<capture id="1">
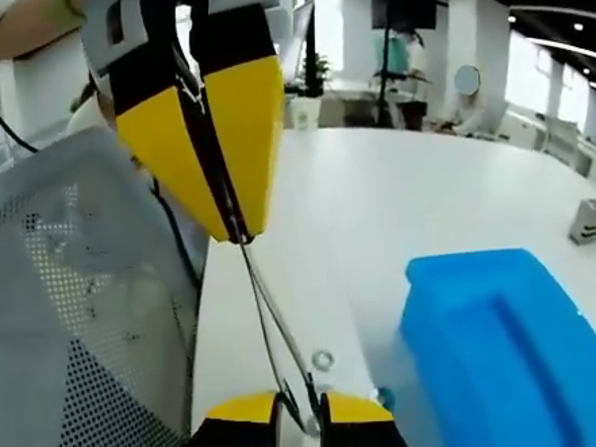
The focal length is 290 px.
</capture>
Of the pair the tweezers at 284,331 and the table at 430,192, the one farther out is the table.
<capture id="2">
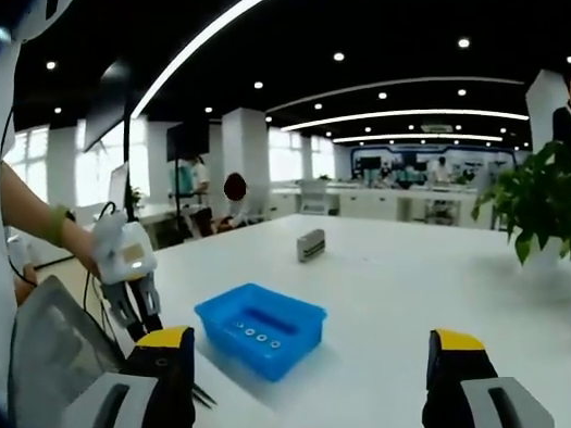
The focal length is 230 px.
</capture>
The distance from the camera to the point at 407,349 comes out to 246 millimetres.
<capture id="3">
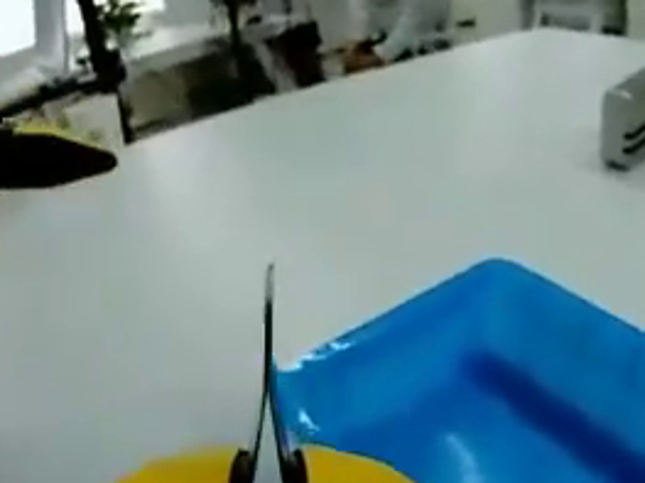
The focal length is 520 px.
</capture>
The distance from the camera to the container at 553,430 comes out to 194 millimetres.
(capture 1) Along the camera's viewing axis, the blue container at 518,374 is 133 millimetres out.
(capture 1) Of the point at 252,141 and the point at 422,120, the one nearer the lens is the point at 252,141.
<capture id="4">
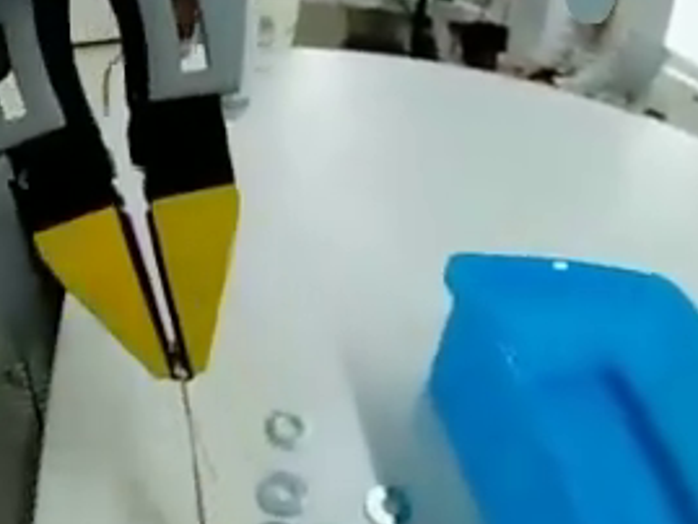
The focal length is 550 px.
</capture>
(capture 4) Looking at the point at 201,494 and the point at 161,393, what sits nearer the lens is the point at 201,494.
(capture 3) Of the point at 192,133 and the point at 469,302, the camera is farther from the point at 192,133.
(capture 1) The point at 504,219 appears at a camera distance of 322 millimetres.
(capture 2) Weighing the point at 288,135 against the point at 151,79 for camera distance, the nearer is the point at 151,79.
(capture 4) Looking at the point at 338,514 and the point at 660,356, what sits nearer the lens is the point at 338,514.
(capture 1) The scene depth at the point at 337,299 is 210 millimetres.
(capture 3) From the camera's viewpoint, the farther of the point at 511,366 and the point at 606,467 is the point at 511,366.
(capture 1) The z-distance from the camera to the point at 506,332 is 165 millimetres.
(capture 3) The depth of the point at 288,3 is 2036 millimetres.
